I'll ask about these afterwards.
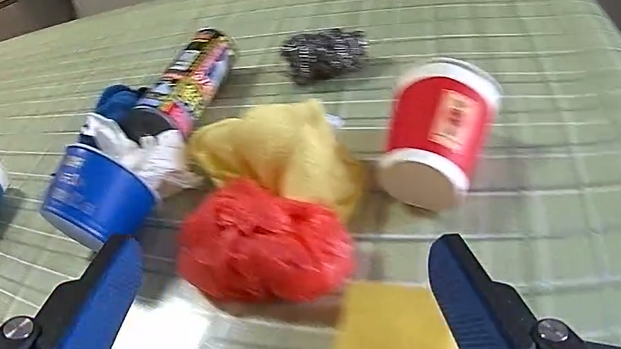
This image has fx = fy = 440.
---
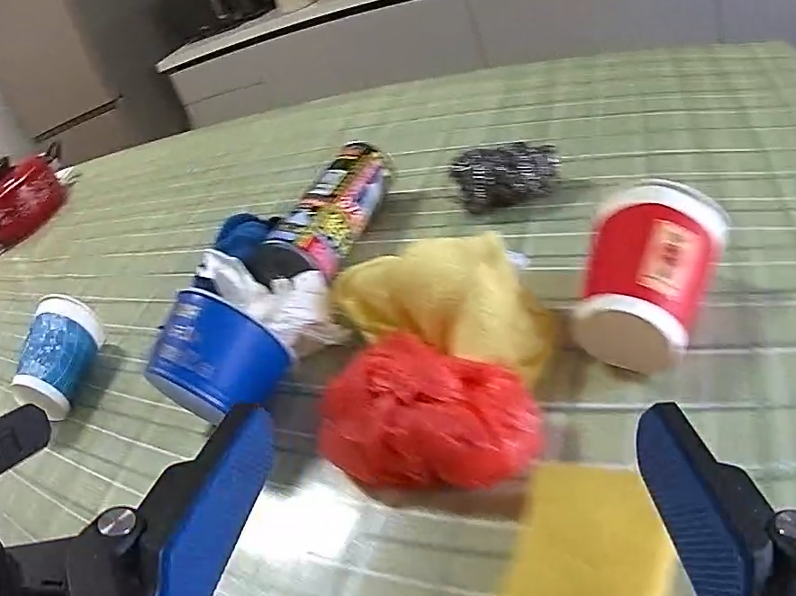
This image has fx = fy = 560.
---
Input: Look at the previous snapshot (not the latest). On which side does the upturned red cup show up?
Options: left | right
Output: right
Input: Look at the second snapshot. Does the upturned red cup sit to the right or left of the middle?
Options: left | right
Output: right
